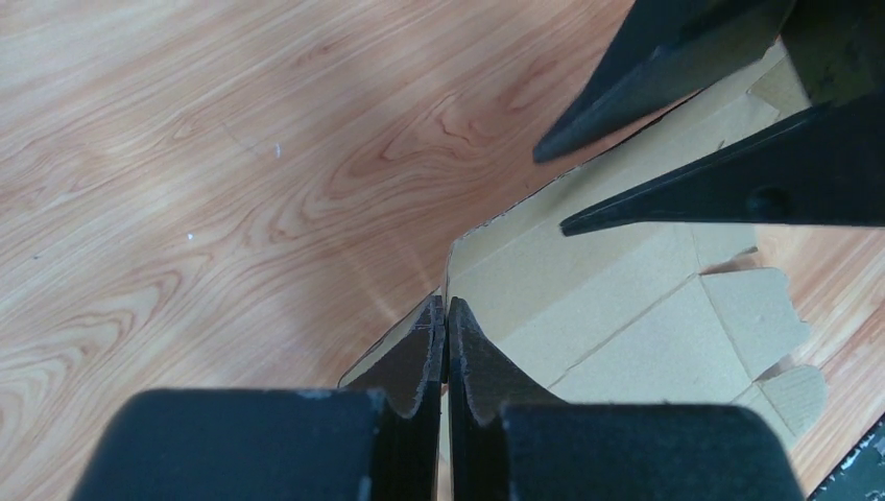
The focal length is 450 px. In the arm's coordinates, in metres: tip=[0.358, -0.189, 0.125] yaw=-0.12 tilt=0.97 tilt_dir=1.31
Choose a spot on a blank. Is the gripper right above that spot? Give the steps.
Blank: at (626, 303)
Going straight down, the gripper lands at: (406, 296)
Offset right in the picture ≈ 0.142 m
Offset up in the picture ≈ -0.003 m
Picture right, in the arm's axes = (cos(yaw), sin(yaw)) = (cos(-0.12), sin(-0.12)) = (0.993, -0.120)
Picture up, in the arm's axes = (-sin(yaw), cos(yaw)) = (0.120, 0.993)
Move = offset right × picture right + offset up × picture up = 0.142 × (0.993, -0.120) + (-0.003) × (0.120, 0.993) = (0.141, -0.020) m
Goal = tip + move = (0.358, -0.189) + (0.141, -0.020) = (0.499, -0.209) m
Length of the move = √(0.141² + (-0.020)²) = 0.142 m
Lined up (within 0.02 m)? 0.142 ≥ 0.02, so no
